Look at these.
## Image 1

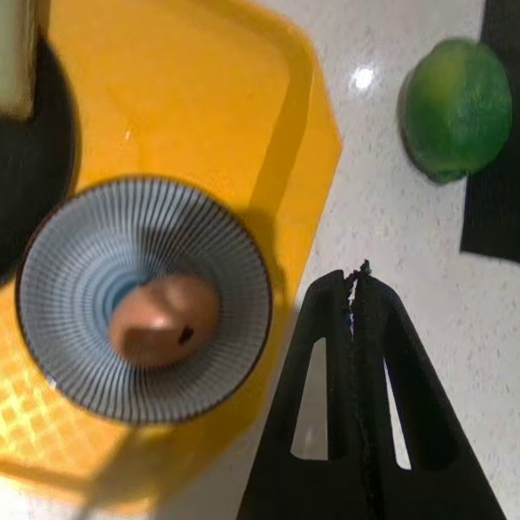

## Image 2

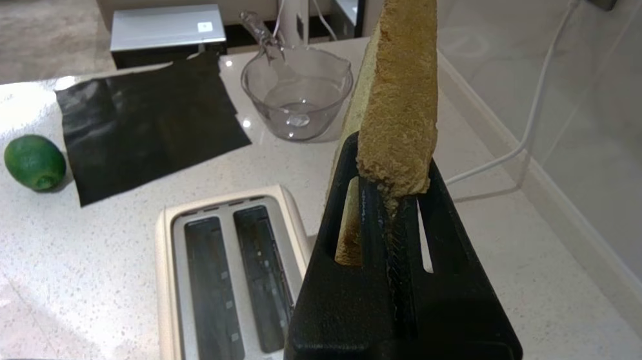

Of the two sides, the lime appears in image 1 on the right.
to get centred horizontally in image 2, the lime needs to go right.
